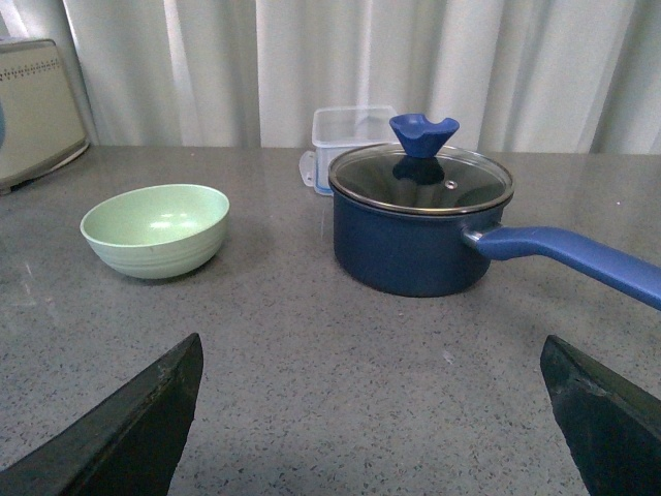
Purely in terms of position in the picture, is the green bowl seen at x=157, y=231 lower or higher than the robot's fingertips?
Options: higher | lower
higher
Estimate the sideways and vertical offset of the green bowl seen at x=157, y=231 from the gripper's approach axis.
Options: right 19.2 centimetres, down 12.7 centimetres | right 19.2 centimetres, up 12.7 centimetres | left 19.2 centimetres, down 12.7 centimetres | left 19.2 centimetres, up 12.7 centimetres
left 19.2 centimetres, down 12.7 centimetres
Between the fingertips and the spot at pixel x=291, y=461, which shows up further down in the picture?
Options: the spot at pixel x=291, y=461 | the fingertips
the spot at pixel x=291, y=461
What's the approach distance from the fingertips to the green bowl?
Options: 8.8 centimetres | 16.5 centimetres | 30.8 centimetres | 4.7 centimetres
30.8 centimetres
